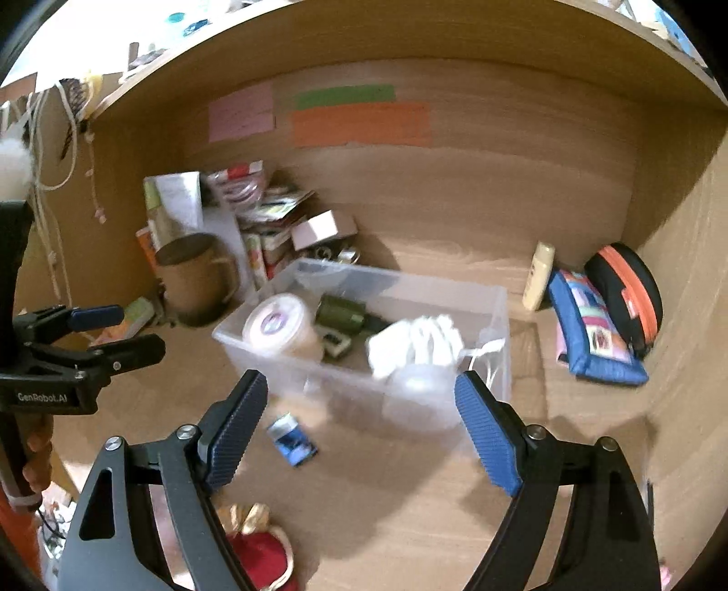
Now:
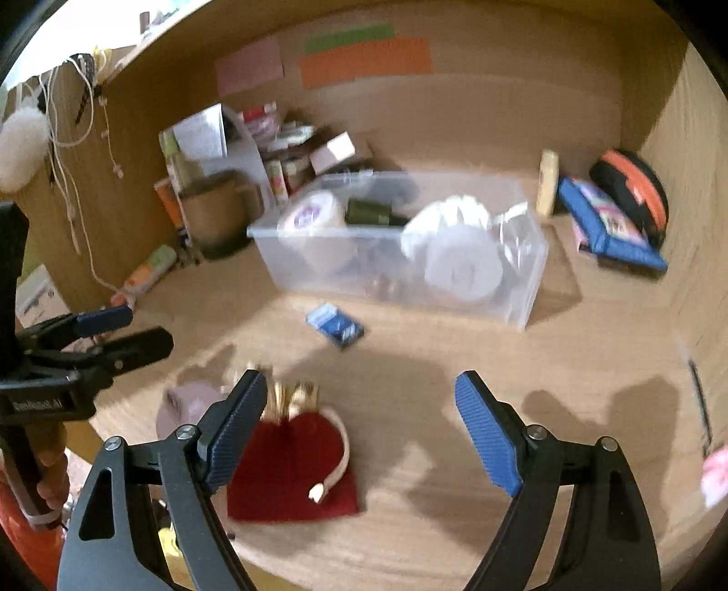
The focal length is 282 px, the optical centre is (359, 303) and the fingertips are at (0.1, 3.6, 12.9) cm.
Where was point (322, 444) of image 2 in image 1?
[268, 562]
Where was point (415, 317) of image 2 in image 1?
[373, 440]
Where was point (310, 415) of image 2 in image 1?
[260, 535]
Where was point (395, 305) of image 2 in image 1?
[354, 426]
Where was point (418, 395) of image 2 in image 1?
[365, 520]
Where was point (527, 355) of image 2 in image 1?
[480, 489]
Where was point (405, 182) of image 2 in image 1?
[383, 278]
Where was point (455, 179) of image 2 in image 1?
[436, 281]
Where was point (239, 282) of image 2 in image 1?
[208, 364]
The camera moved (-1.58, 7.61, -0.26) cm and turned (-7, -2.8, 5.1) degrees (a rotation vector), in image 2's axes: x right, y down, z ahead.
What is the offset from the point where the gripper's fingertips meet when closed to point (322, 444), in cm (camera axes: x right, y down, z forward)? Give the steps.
Match in image 1: (268, 562)
Lens distortion: too large to triangulate
Depth ≈ 14.5 cm
Right of the camera ≈ -2.1 cm
Down from the camera ≈ 8.1 cm
Offset = (right, down, depth) − fingertips = (-2.1, 8.1, 14.5) − (0.1, 3.6, 12.9) = (-2.2, 4.5, 1.6) cm
Would the fingertips close on that exact spot? no
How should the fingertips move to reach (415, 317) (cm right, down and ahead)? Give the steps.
Match in image 1: (373, 440)
Lens distortion: too large to triangulate
Depth ≈ 23.6 cm
Right of the camera = (x − centre x) × depth ÷ focal length = (415 − 359) × 23.6 ÷ 282 = 4.7 cm
Down from the camera = (y − centre y) × depth ÷ focal length = (317 − 303) × 23.6 ÷ 282 = 1.2 cm
Offset = (right, down, depth) − fingertips = (4.7, 1.2, 23.6) − (0.1, 3.6, 12.9) = (4.6, -2.4, 10.7) cm
Would the fingertips close on that exact spot? no
